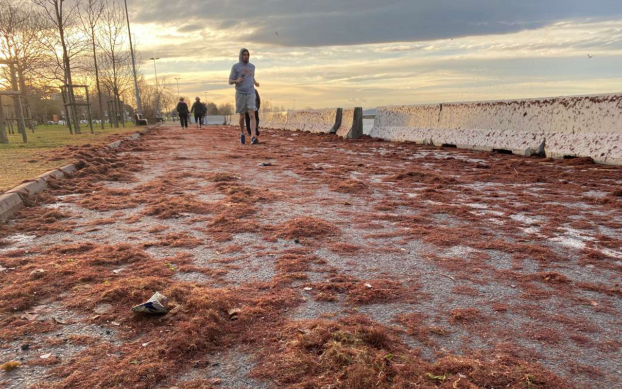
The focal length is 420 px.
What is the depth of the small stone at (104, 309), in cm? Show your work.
Opposite edges: (93, 311), (112, 307)
Actual size ≈ 10.6 cm
Size in the image = √((112 − 93)² + (311 − 307)²) = 19 px
Distance from the camera = focal length × actual size / size in the image = 420 × 10.6 / 19 = 234.3 cm
